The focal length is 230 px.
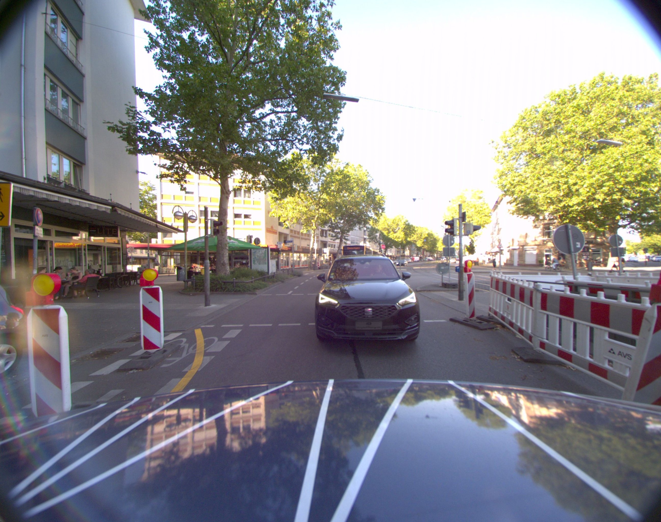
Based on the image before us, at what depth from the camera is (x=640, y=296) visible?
171 inches

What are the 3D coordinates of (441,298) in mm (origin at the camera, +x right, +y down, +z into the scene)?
(4410, 1388, 9358)

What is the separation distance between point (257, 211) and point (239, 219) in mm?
2629

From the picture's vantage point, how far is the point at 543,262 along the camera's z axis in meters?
39.3

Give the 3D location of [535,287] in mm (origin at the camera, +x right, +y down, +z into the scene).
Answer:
(4684, 560, 5335)

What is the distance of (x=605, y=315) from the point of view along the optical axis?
2.45 m

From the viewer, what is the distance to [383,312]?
353 cm

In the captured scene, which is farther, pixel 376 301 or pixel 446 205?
pixel 446 205

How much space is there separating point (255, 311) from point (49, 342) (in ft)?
18.9

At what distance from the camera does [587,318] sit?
264 centimetres

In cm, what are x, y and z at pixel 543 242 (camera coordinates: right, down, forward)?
(3579, -355, 3929)

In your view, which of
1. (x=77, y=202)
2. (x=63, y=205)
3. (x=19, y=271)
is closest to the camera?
(x=63, y=205)

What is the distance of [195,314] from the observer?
724cm

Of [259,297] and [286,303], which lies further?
[259,297]

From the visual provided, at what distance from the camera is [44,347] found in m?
2.03

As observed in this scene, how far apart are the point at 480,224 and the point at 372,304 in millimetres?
56986

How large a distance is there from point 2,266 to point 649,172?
44.4 meters

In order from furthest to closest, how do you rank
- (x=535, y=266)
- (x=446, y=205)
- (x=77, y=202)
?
1. (x=446, y=205)
2. (x=535, y=266)
3. (x=77, y=202)

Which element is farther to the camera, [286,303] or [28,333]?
[286,303]

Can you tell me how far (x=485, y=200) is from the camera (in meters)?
54.6

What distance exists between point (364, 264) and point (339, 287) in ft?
3.01

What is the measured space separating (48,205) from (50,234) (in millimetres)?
3143

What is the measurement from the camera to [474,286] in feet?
16.9
